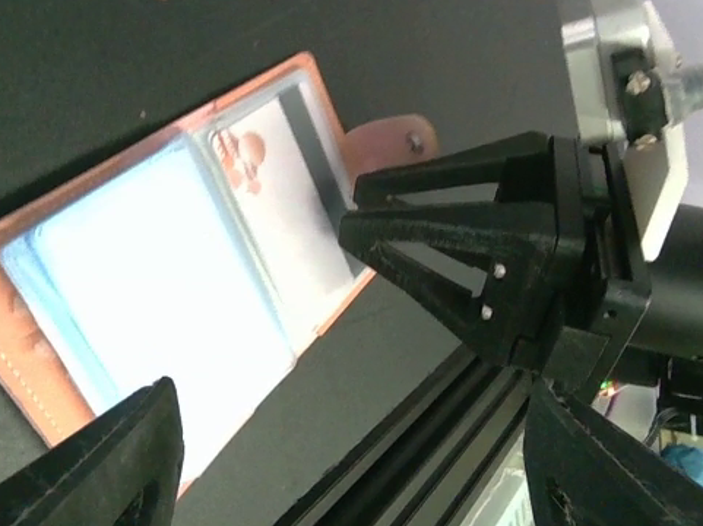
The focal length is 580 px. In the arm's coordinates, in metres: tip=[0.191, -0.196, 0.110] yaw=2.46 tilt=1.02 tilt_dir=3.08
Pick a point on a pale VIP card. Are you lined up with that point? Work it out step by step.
Pale VIP card: pixel (272, 157)
Going straight down, the gripper lands at: (79, 357)
Gap right in the picture ~ 0.072 m
Gap up in the picture ~ 0.065 m
Picture right, in the arm's axes = (cos(yaw), sin(yaw)) = (cos(2.46), sin(2.46)) = (-0.777, 0.630)
Picture up, in the arm's axes = (-sin(yaw), cos(yaw)) = (-0.630, -0.777)
Move = gap right * picture right + gap up * picture up = 0.072 * (-0.777, 0.630) + 0.065 * (-0.630, -0.777) = (-0.097, -0.005) m
New position = tip + move = (0.191, -0.196) + (-0.097, -0.005) = (0.094, -0.201) m
Distance to move = sqrt((-0.097)**2 + (-0.005)**2) = 0.097 m
Lined up (within 0.02 m)? 0.097 >= 0.02, so no
